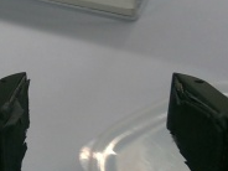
Determine the additional camera distance of the surface at (1,35) over the surface at (98,131). (in metres) Tell me briefly. Answer: Looks like 0.068 m.
Give me the depth of the surface at (97,41). (in metres) Answer in a sentence. Answer: That's 0.289 m.
Please determine how far apart the surface at (62,16) and the surface at (82,112) are. (in metres) Tell me briefly. Answer: Somewhere around 0.130 m.
Of the surface at (158,77) and the surface at (208,140), which one is farther from the camera? Tell me briefly. Answer: The surface at (158,77), I'd say.
